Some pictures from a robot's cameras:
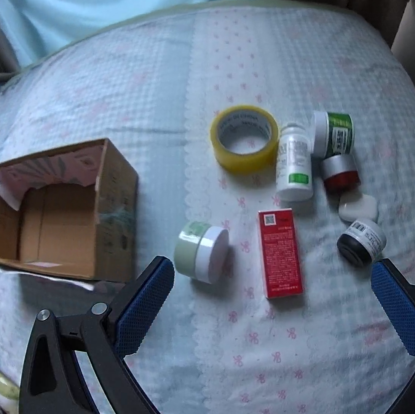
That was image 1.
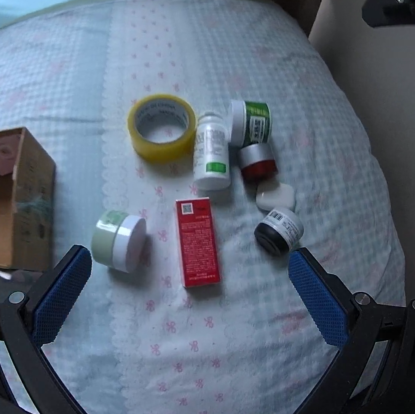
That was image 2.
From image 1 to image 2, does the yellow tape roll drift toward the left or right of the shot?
left
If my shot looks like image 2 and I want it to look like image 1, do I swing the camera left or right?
left
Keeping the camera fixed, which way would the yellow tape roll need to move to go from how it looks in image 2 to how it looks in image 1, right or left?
right
